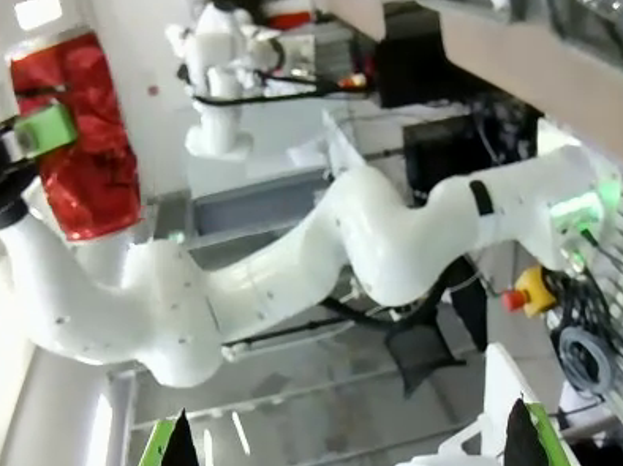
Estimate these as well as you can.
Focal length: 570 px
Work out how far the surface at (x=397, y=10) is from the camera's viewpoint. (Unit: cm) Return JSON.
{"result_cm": 178.4}
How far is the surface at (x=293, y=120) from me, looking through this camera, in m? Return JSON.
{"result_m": 2.795}
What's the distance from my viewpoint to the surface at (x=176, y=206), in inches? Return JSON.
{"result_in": 232.2}
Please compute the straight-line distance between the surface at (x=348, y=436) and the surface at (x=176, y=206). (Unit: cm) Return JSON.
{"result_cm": 344.8}
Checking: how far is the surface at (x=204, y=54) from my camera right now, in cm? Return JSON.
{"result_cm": 155.1}
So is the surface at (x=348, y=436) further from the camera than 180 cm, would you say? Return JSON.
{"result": true}
